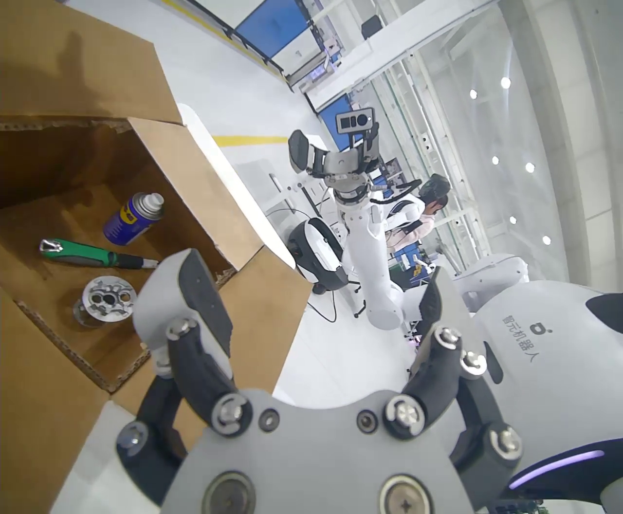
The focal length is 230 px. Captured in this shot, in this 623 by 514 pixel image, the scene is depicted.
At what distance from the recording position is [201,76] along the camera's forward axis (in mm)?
2093

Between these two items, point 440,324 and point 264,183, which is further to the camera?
point 264,183

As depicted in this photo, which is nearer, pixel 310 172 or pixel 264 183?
pixel 310 172

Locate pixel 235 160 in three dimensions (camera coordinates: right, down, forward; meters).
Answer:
(-0.738, -0.858, 2.046)

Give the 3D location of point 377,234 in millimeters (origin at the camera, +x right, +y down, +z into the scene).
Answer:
(130, -48, 505)

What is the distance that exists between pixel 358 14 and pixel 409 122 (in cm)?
252.5

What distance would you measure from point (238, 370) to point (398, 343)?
413.4 cm

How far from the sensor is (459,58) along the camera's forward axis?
4.807m

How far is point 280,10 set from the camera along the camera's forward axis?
9.927ft

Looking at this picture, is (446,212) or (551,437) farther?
(446,212)

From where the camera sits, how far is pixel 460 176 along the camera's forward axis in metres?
5.917

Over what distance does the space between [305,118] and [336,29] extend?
1957 mm

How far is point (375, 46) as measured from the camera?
4530 mm

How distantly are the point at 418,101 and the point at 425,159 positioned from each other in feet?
4.510

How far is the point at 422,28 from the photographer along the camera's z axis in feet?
13.415

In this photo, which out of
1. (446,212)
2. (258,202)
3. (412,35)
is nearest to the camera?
(258,202)

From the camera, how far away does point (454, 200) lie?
20.004 feet

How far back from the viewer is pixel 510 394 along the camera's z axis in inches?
10.77

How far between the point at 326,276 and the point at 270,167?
4.757ft

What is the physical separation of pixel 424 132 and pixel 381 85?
5.073 ft

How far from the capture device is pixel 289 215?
2.488 meters

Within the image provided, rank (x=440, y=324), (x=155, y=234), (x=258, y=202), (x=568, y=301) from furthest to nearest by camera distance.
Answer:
(x=258, y=202), (x=155, y=234), (x=568, y=301), (x=440, y=324)

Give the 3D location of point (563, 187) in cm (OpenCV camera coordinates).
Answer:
(500.0, -141.3, 436.2)
